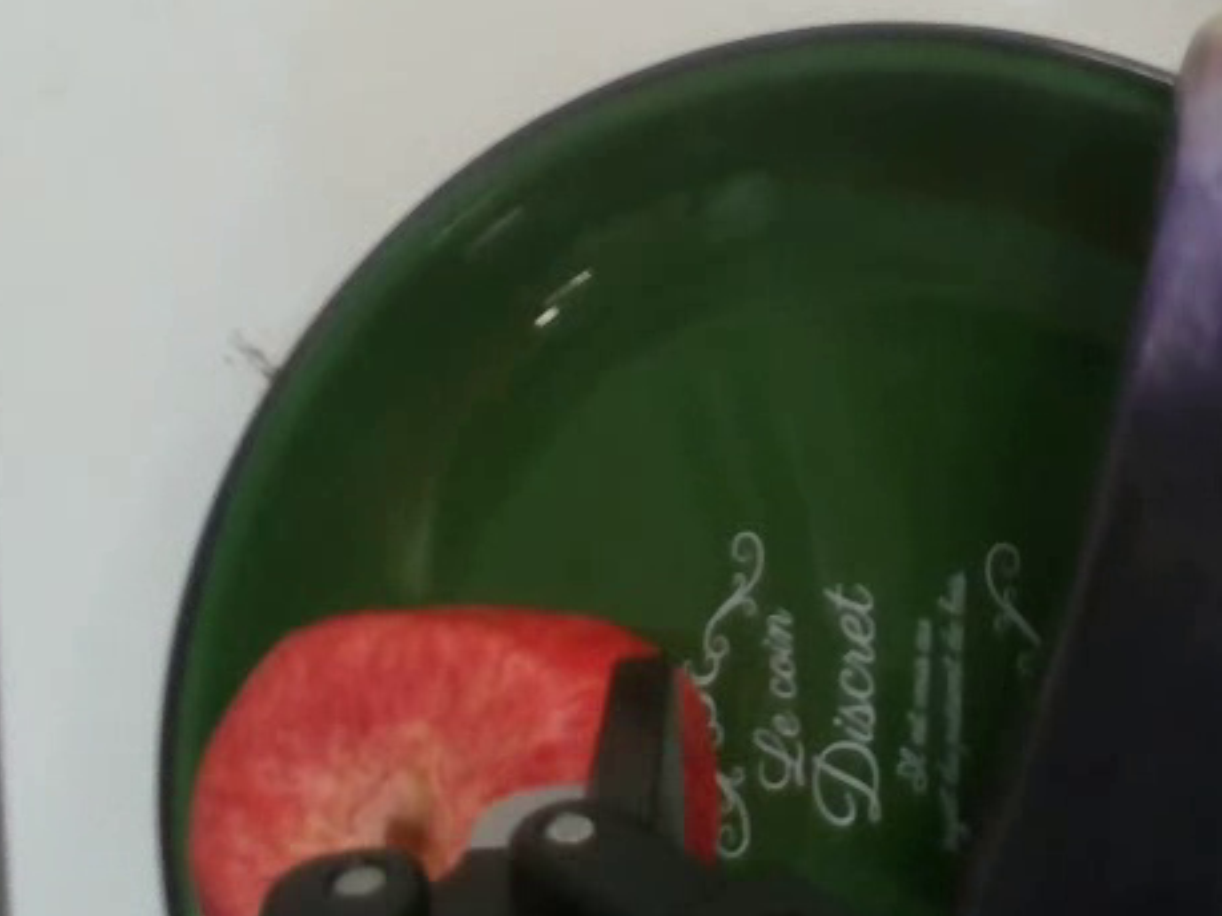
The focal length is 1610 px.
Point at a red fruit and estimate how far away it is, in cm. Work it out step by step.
Position in the image: (382, 725)
Opposite edges: (191, 855), (596, 620)
Apparent size = √((596 − 191)² + (855 − 620)²) = 468 px
Physical size ≈ 6.3 cm
Distance = focal length × physical size / apparent size = 1610 × 6.3 / 468 = 21.7 cm
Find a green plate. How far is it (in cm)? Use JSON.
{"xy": [736, 371], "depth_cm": 27.5}
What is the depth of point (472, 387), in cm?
27.8
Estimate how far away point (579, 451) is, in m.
0.279
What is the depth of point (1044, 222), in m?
0.259
